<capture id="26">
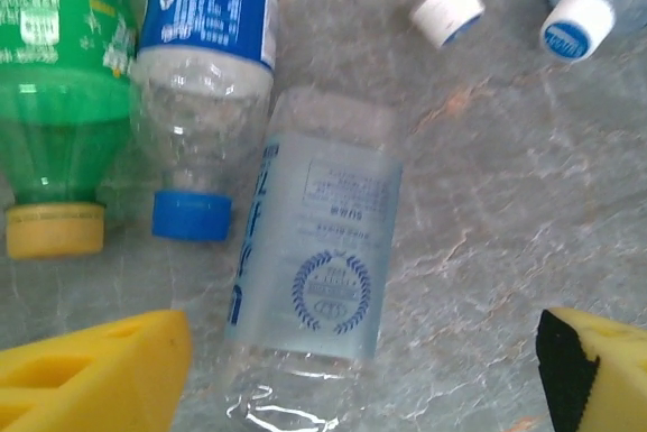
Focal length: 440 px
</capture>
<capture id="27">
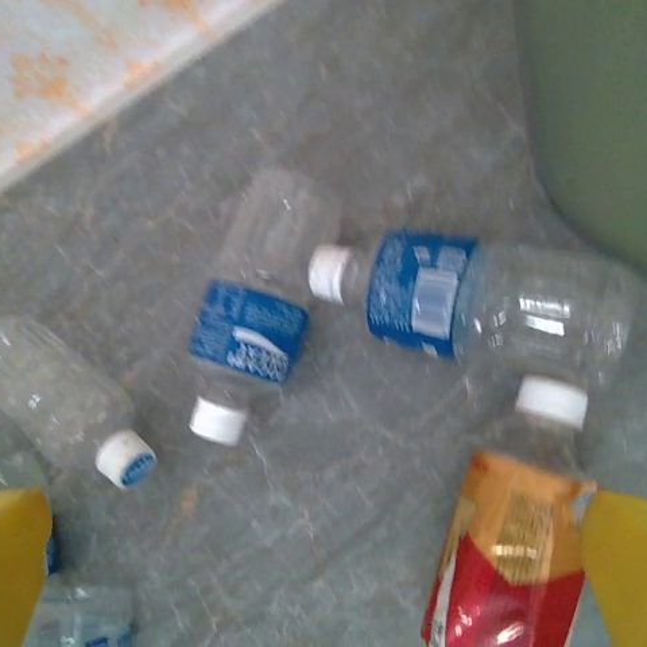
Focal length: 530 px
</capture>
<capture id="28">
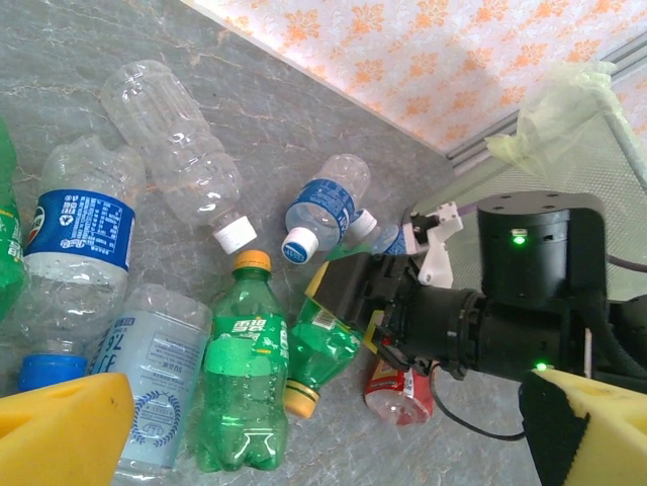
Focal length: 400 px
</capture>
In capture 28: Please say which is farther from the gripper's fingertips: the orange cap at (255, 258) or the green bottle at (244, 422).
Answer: The orange cap.
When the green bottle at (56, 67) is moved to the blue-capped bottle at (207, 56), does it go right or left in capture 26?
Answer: Right.
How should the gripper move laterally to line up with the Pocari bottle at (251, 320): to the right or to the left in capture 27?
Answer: Left.
